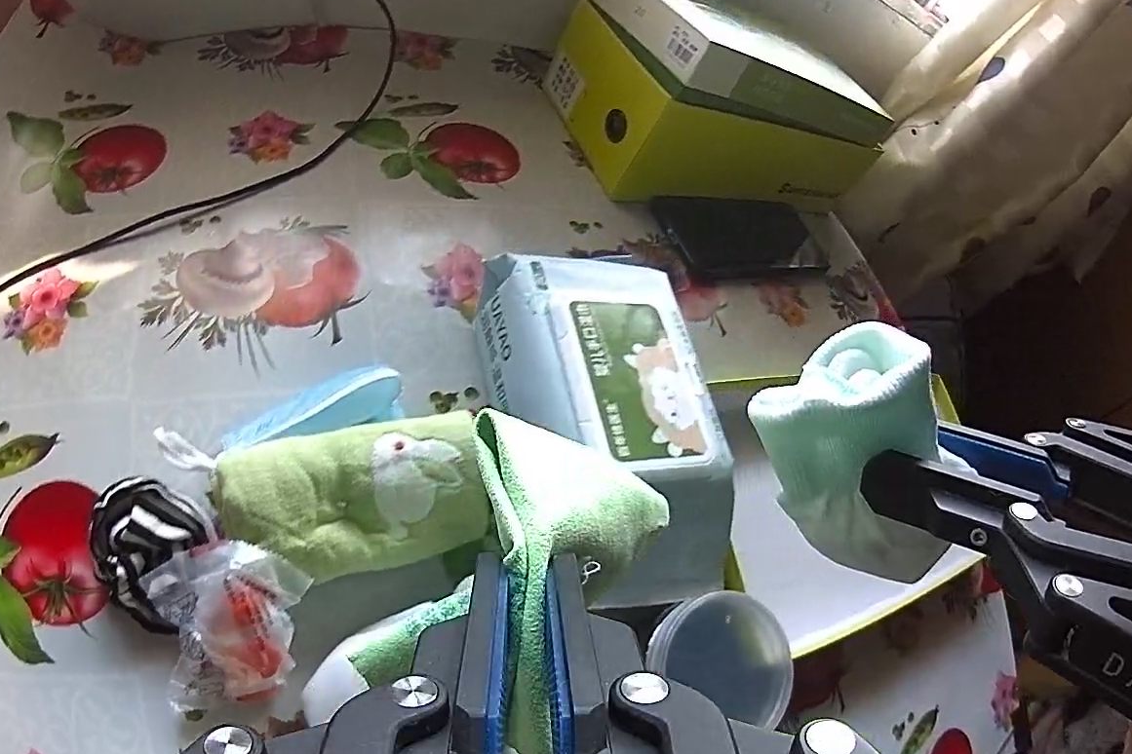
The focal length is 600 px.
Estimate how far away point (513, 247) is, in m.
0.360
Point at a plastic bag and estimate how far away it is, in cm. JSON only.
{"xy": [227, 594], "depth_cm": 18.8}
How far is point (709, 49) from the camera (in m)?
0.296
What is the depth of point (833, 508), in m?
0.153
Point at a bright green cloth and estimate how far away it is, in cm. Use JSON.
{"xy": [395, 494], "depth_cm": 23.0}
